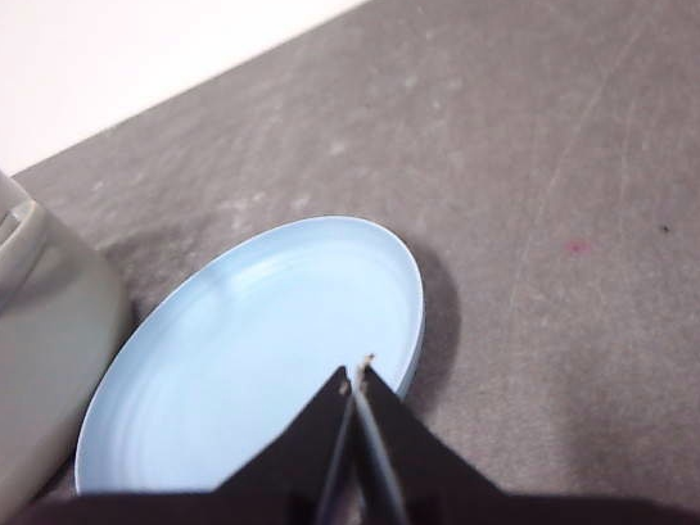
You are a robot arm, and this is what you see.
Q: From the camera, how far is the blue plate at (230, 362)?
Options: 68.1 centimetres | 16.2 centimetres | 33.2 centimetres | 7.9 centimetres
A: 33.2 centimetres
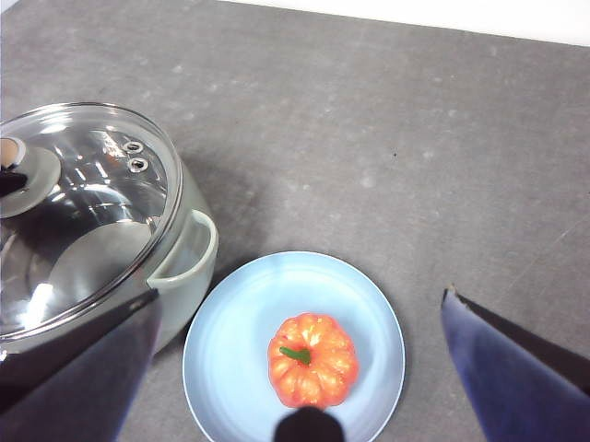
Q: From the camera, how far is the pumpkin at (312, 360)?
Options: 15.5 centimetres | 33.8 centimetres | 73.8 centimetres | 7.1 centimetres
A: 33.8 centimetres
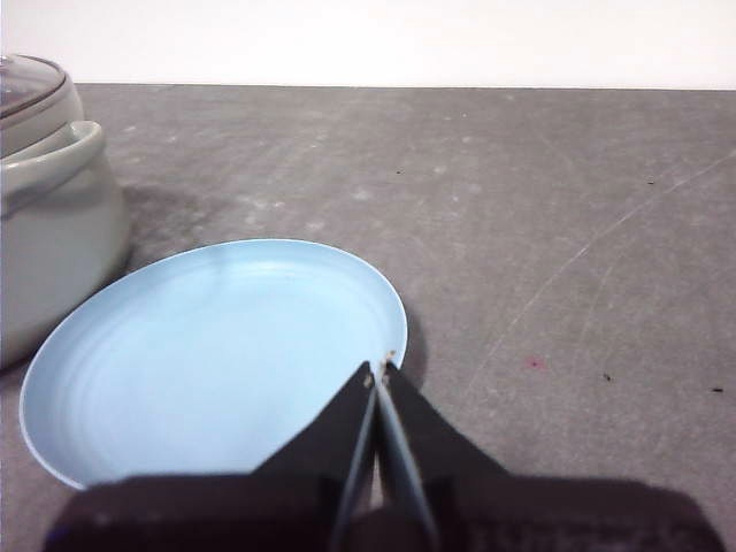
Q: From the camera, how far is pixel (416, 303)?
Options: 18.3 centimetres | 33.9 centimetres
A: 33.9 centimetres
